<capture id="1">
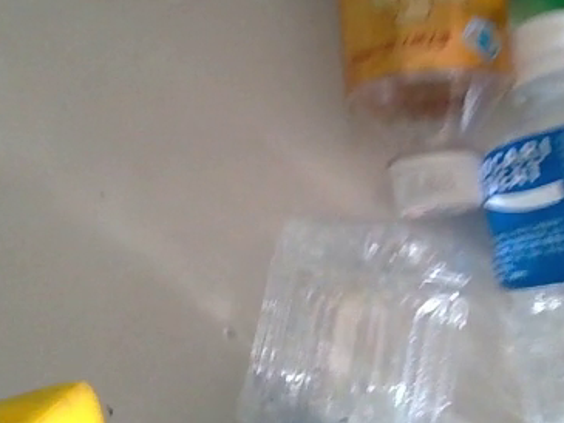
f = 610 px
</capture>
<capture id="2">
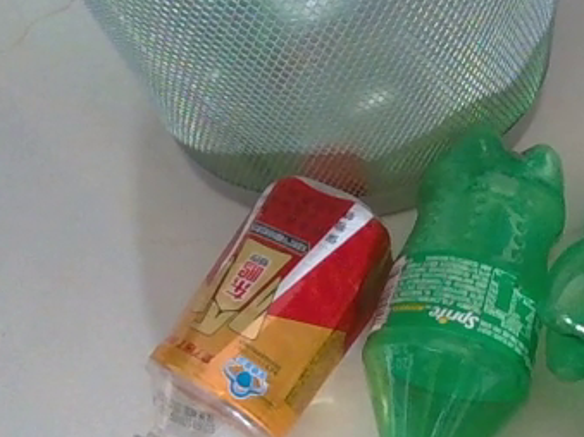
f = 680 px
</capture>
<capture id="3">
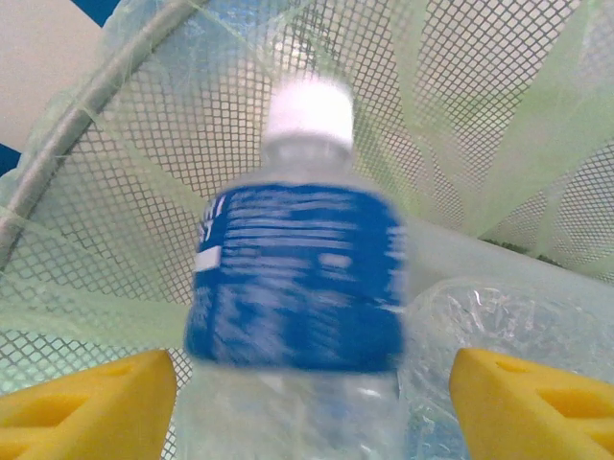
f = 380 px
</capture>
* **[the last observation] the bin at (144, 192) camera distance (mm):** 141
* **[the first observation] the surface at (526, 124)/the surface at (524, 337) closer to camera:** surface at (526, 124)
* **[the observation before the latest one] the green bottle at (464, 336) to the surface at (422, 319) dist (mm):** 15
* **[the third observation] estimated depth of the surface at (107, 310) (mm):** 139
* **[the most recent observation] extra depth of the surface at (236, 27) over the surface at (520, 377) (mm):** 49
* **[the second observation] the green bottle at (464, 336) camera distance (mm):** 217
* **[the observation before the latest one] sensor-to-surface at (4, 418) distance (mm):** 306
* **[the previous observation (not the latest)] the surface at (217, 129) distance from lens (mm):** 299
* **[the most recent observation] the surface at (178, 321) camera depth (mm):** 167
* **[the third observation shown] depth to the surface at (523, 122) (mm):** 151
